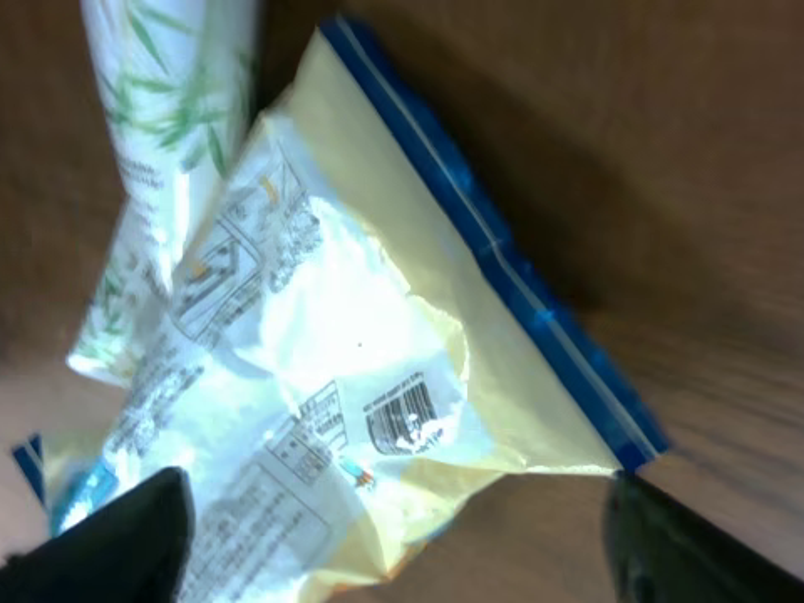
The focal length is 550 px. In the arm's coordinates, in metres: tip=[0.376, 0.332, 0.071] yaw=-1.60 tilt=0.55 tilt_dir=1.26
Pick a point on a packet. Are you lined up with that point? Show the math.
Packet: at (372, 374)
Spot straight below the gripper: (476, 414)
Gap right in the picture: about -0.029 m
Gap up in the picture: about 0.003 m
Picture right, in the arm's axes = (cos(yaw), sin(yaw)) = (cos(-1.60), sin(-1.60)) = (-0.029, -1.000)
Picture up, in the arm's axes = (-sin(yaw), cos(yaw)) = (1.000, -0.029)
Move = gap right * picture right + gap up * picture up = -0.029 * (-0.029, -1.000) + 0.003 * (1.000, -0.029) = (0.004, 0.029) m
Target = tip + move = (0.376, 0.332) + (0.004, 0.029) = (0.380, 0.361) m
Length of the move = sqrt(0.004^2 + 0.029^2) = 0.029 m
Lined up (within 0.02 m)? 0.029 >= 0.02, so no
